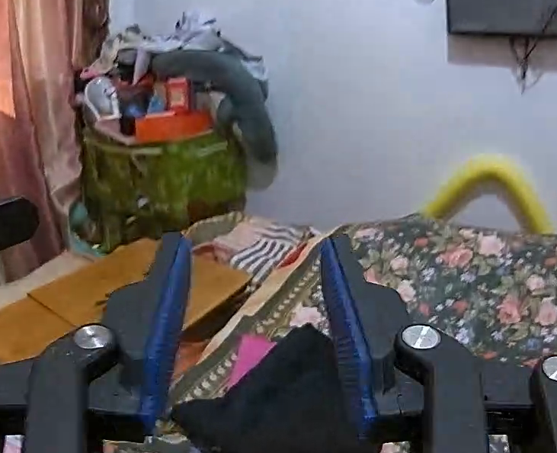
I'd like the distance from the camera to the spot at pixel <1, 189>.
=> Approximately 1.53 meters
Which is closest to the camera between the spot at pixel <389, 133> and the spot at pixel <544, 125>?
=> The spot at pixel <544, 125>
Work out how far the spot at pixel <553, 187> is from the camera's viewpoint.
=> Approximately 1.39 meters
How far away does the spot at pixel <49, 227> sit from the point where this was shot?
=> Approximately 1.69 meters
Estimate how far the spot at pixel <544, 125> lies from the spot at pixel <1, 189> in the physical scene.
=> Approximately 1.91 meters
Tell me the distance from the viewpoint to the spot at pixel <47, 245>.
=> Approximately 1.70 meters
